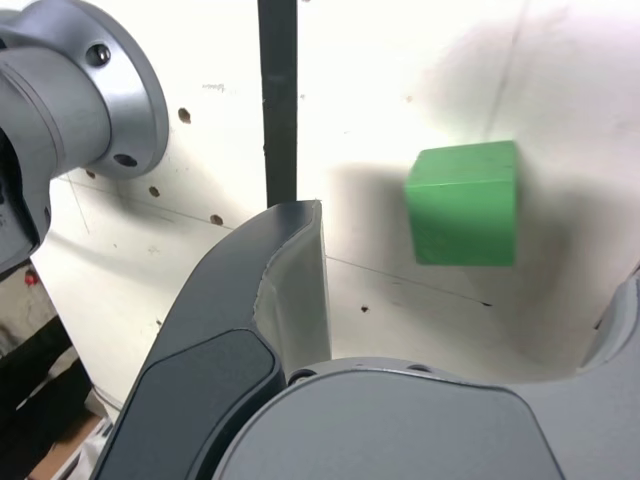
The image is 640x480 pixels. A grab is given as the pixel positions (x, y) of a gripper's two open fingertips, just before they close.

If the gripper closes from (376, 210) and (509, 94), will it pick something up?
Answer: No

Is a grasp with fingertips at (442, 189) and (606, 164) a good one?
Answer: No

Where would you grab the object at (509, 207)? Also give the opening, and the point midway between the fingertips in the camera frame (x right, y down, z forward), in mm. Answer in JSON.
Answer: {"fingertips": [[398, 196], [544, 190]], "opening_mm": 63, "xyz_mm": [68, -21, 178]}

